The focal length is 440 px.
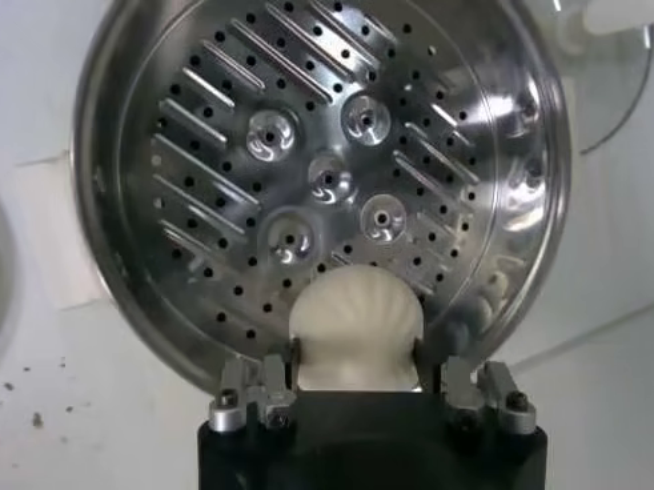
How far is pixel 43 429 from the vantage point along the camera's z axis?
0.433 m

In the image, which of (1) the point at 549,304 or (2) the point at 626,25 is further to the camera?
(1) the point at 549,304

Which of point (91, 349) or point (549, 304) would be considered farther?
point (549, 304)

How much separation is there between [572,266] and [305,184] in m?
0.433

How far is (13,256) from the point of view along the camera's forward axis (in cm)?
41.1

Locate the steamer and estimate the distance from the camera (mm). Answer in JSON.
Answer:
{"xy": [147, 160], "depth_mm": 289}

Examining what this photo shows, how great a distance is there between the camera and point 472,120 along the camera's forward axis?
0.343 metres

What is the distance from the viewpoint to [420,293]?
35.3cm

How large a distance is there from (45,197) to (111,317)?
23.3 cm

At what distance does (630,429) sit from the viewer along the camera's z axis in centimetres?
41.4

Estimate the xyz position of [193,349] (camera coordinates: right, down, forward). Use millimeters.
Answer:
(-81, 64, 270)

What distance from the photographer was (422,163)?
13.35 inches

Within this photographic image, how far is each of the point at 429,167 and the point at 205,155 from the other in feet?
0.546

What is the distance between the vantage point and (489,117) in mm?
342

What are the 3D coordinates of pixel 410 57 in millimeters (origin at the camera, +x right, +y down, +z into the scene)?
(62, -138, 327)

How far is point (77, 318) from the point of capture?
1.412 ft

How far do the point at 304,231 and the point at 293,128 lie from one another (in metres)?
0.072
